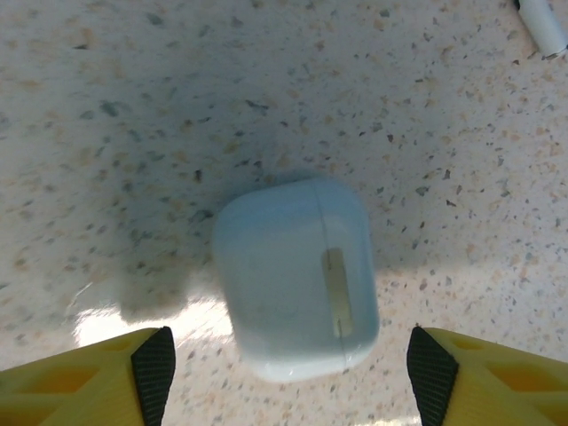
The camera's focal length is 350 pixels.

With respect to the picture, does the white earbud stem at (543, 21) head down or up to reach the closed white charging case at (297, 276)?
down

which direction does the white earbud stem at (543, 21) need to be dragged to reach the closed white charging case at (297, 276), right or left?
left

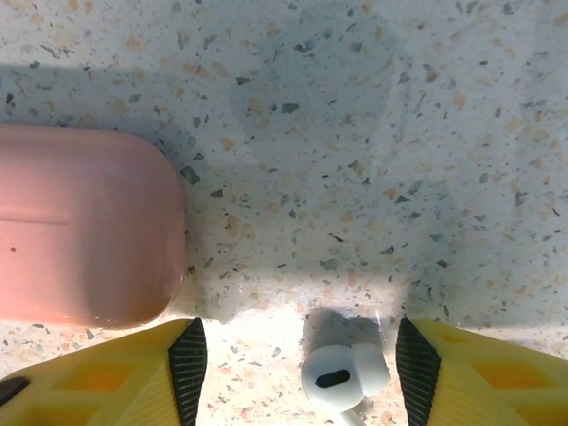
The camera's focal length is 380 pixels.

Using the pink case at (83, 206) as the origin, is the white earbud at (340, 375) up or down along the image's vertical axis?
down

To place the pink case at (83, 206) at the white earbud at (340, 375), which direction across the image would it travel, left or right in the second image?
right

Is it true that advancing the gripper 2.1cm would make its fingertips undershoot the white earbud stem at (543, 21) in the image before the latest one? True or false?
true

